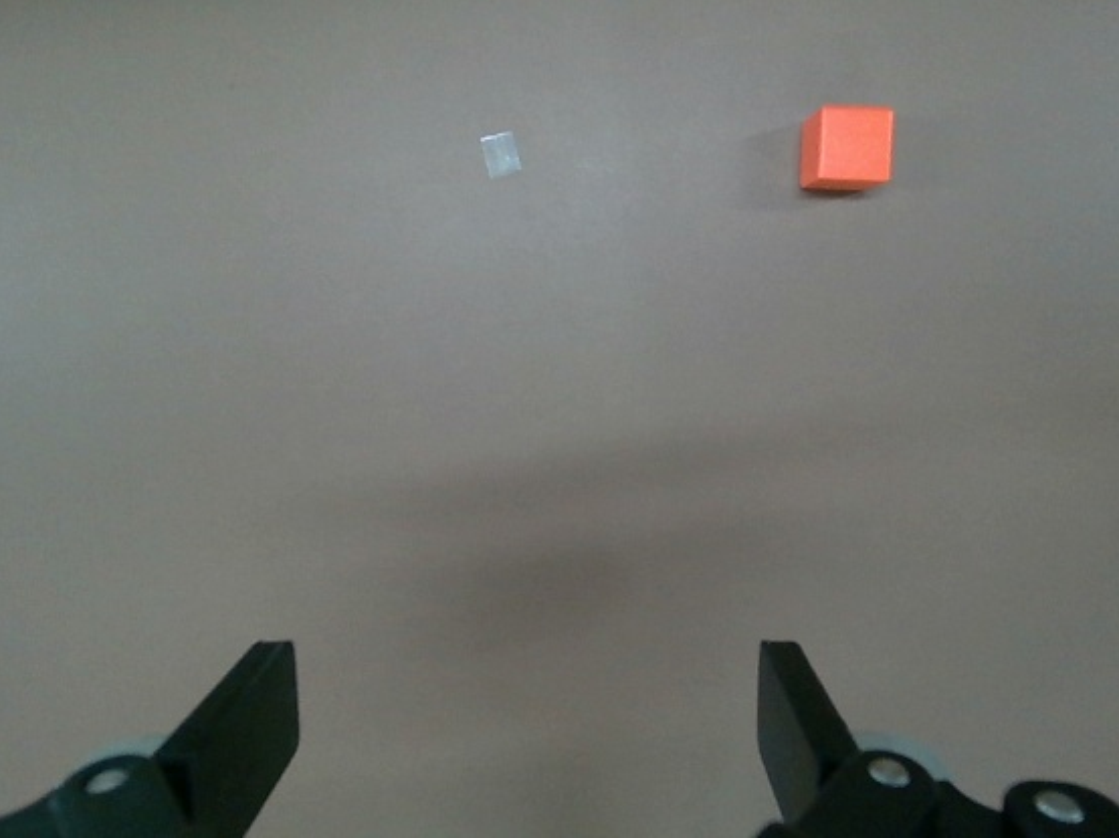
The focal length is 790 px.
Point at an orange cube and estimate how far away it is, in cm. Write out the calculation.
Location: (845, 136)
Edge pixels: (802, 148), (891, 148)
Size in the image = 891 - 802 = 89 px
Real size ≈ 5.9 cm
Distance from the camera = focal length × real size / size in the image = 790 × 5.9 / 89 = 52.4 cm
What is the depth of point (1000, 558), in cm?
60.2
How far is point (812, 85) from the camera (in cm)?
56.7
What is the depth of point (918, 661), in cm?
61.1
